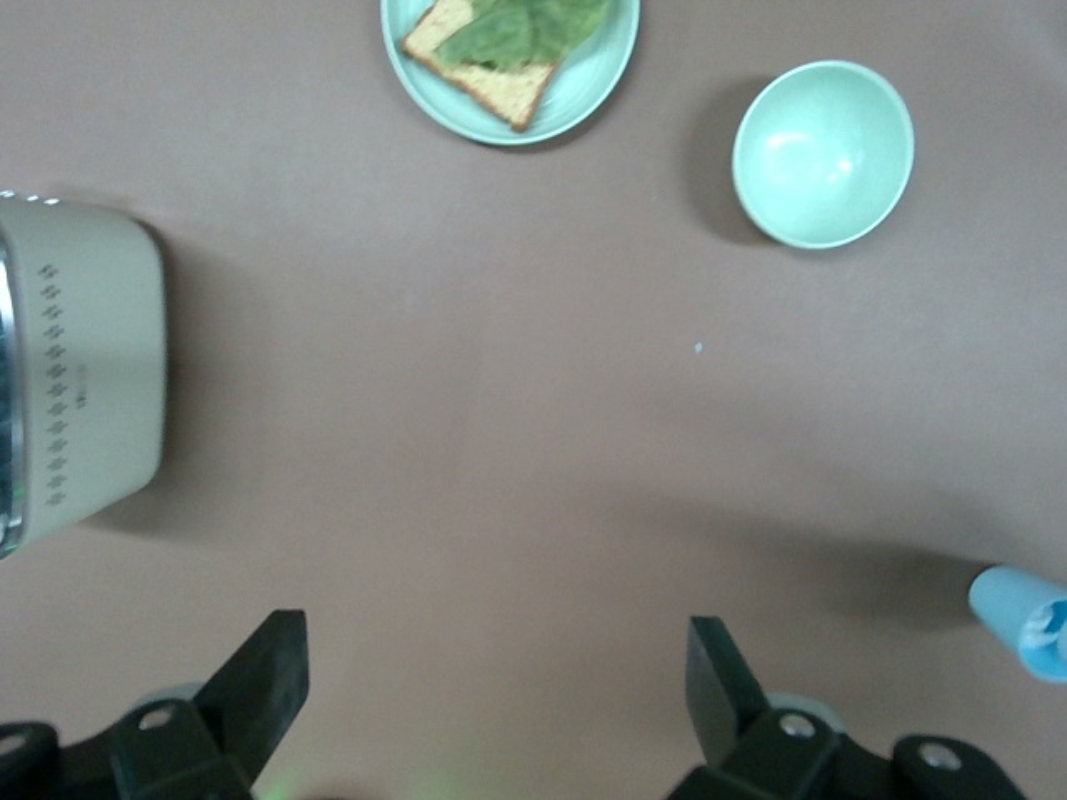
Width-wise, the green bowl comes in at 13.5 centimeters.
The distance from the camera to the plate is 52.2 centimeters.
